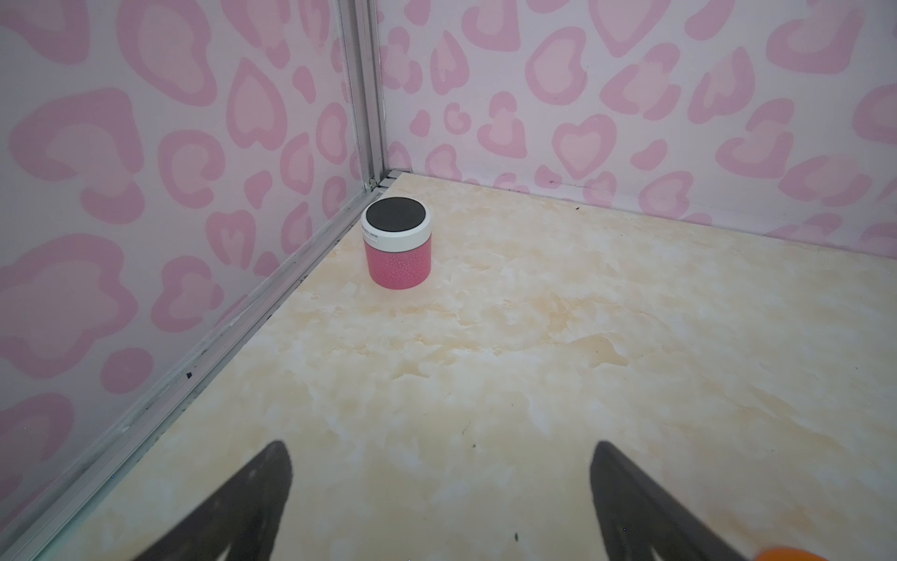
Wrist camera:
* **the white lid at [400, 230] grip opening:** 5.7 cm.
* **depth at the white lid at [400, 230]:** 25.7 cm.
